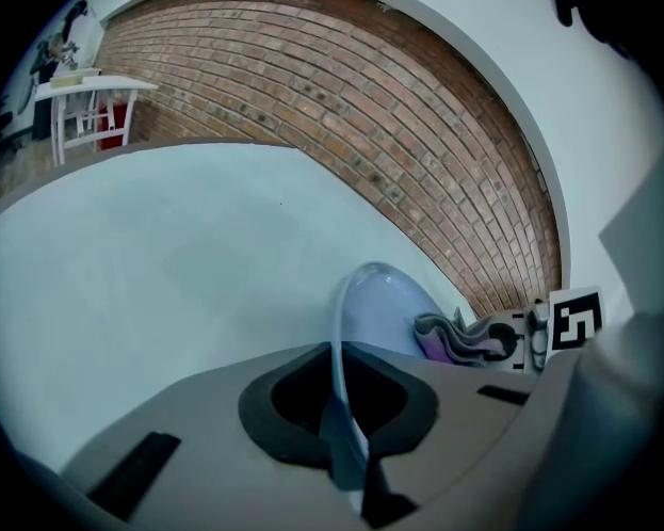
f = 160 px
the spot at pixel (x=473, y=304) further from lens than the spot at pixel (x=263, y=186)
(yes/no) yes
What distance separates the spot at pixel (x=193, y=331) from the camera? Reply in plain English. Estimated at 0.072 meters.
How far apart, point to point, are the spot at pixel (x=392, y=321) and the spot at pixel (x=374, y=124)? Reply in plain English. Close to 0.605 meters.
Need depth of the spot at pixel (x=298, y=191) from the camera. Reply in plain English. It's 0.271 meters away.
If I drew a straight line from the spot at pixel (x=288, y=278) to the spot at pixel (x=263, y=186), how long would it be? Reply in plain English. Around 0.155 meters.
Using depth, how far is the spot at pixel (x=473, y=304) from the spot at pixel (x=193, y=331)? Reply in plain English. About 1.184 meters, straight-line.
